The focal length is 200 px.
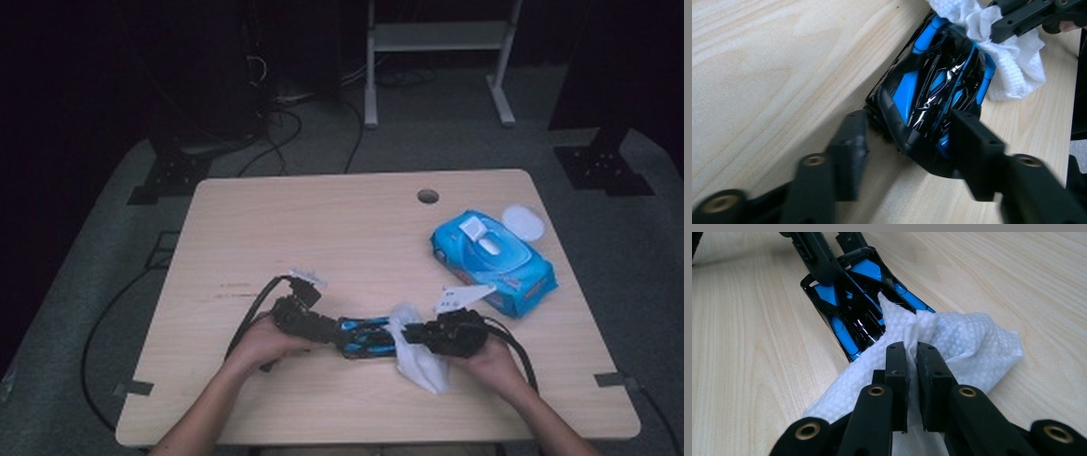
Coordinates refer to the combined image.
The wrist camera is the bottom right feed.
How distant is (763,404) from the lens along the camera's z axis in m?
0.138

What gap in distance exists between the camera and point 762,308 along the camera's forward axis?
0.200 meters

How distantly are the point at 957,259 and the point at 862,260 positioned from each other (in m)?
0.095

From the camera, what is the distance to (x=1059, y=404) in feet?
0.368

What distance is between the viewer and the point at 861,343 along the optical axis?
0.146 meters

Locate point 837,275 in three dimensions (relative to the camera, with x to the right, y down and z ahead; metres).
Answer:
(-0.039, -0.052, 0.154)

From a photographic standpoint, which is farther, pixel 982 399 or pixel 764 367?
pixel 764 367

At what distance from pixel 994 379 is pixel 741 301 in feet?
0.801

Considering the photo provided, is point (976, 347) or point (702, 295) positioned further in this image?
point (702, 295)

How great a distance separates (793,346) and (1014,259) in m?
0.211

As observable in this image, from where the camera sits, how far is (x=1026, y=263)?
0.181 meters

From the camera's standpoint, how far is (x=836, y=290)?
0.157 metres

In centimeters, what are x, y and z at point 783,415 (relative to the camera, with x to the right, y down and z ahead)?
(-7.0, 4.7, 13.2)

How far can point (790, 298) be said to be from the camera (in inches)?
8.01

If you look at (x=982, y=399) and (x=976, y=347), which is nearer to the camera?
(x=982, y=399)

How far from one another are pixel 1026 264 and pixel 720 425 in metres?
0.271

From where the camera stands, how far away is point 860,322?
0.494ft
